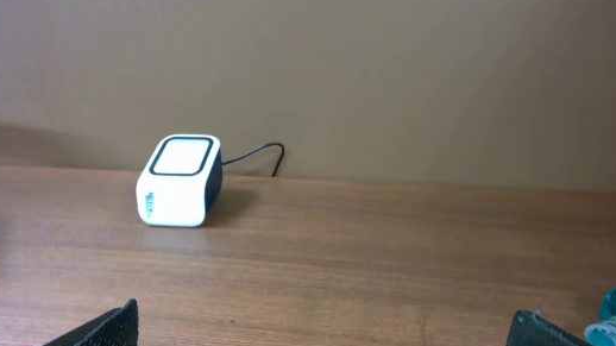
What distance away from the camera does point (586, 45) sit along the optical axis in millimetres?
524

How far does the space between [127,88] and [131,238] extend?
0.272 m

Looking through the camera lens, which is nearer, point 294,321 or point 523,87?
point 294,321

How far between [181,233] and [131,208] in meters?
0.112

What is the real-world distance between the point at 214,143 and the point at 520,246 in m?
0.421

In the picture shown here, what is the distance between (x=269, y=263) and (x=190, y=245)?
0.342ft

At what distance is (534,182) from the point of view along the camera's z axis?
0.610m

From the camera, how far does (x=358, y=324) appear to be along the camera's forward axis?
34.4cm

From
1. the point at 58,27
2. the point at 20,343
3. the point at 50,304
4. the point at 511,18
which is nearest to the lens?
the point at 20,343

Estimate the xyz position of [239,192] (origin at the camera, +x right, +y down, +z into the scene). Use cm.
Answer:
(-10.4, 3.0, 59.6)

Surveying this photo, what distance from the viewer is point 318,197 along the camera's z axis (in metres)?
0.578

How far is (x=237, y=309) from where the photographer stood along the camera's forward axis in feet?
1.190

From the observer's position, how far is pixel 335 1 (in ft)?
1.774

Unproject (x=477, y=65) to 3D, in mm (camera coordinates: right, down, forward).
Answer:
(245, -154, 552)

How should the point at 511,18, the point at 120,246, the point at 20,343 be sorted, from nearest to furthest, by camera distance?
the point at 20,343 < the point at 120,246 < the point at 511,18

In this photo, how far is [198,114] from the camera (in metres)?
0.633

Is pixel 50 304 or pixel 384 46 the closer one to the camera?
pixel 50 304

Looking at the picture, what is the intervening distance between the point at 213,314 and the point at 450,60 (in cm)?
45.9

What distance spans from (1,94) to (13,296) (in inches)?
17.07

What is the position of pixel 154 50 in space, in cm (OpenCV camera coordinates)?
(-23.4, -18.6, 60.0)

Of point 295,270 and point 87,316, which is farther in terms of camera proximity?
point 295,270

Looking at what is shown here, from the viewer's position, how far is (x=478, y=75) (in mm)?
557

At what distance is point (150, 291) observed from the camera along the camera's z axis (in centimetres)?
38.8
